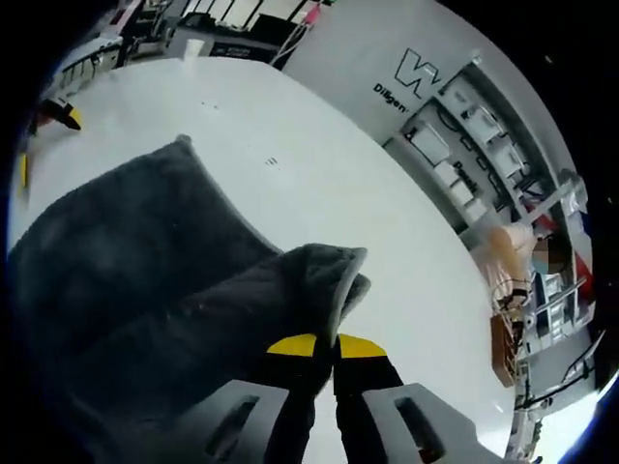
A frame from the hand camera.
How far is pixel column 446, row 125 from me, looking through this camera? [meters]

approximately 1.722 meters

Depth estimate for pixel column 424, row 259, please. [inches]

approximately 17.4 inches

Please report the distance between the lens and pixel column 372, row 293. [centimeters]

approximately 28.8 centimeters

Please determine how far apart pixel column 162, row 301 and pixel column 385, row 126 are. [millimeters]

approximately 2563 millimeters

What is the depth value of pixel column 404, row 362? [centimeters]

approximately 25.1 centimeters

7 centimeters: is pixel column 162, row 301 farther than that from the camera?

yep

